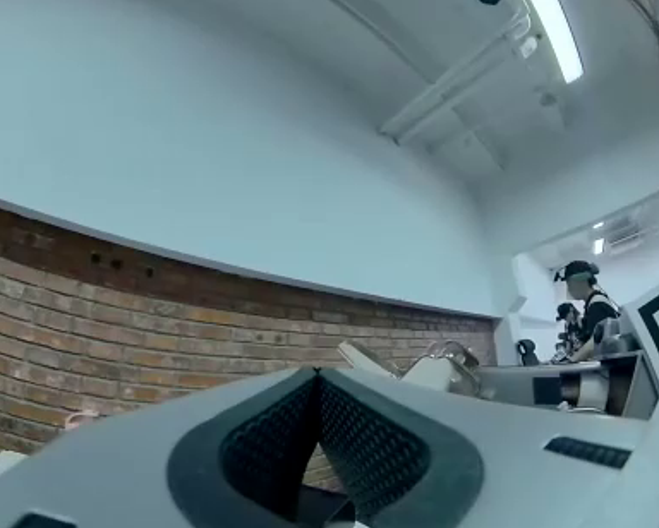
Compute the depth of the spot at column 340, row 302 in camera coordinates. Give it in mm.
1358 mm

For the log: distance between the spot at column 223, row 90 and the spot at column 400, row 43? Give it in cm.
158.0 cm

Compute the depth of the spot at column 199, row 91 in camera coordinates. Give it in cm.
99.6 cm

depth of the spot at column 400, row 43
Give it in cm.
166.5 cm

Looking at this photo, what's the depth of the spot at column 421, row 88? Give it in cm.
195.3 cm

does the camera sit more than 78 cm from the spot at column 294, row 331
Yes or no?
yes

